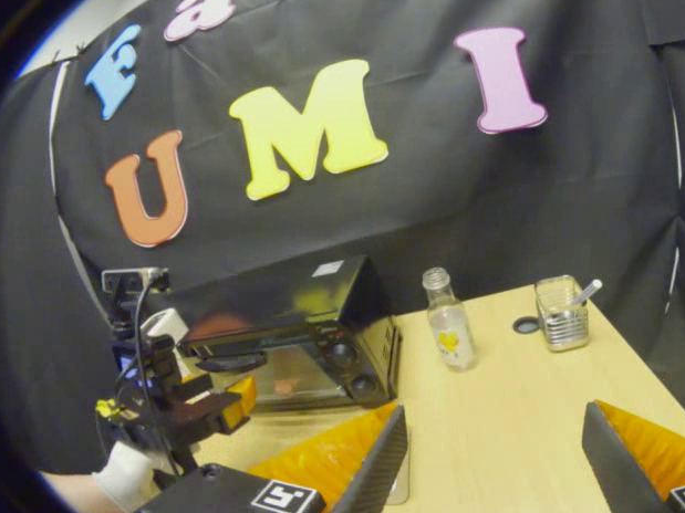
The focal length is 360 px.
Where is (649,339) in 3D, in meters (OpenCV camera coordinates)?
(0.894, 0.293, 0.743)

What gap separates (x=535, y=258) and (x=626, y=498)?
0.80m

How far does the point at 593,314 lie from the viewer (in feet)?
1.62

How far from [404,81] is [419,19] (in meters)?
0.19

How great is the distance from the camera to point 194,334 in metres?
0.58

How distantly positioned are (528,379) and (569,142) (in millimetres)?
603

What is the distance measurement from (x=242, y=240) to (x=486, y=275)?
626mm

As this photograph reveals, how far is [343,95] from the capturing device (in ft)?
2.44

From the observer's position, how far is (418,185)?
2.509ft

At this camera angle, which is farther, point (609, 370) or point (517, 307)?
point (517, 307)

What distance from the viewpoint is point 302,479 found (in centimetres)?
9.1

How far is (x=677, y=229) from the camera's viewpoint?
0.61 meters

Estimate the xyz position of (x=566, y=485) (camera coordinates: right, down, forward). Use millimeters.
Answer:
(209, 290, 252)

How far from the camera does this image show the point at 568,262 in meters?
0.73

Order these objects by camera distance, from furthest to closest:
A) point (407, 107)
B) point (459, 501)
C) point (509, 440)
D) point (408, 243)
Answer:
point (408, 243)
point (407, 107)
point (509, 440)
point (459, 501)

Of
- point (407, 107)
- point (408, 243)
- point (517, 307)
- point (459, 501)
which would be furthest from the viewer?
point (408, 243)

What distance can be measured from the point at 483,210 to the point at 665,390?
57.4 centimetres

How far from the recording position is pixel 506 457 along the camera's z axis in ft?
1.09

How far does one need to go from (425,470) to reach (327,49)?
93.3 centimetres

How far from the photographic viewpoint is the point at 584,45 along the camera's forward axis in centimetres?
55.4

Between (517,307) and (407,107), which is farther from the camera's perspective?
(407,107)

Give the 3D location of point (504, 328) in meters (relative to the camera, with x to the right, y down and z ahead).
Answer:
(0.282, 0.149, 0.573)

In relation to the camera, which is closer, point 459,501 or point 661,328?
point 459,501
